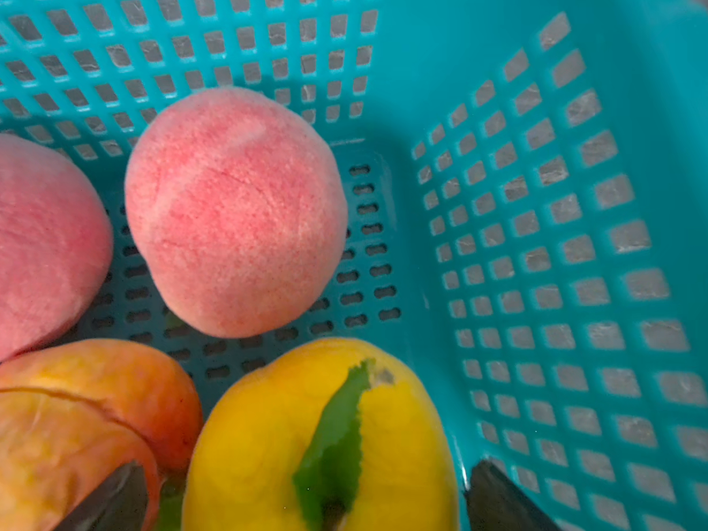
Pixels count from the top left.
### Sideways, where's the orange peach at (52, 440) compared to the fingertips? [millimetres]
65 millimeters to the left

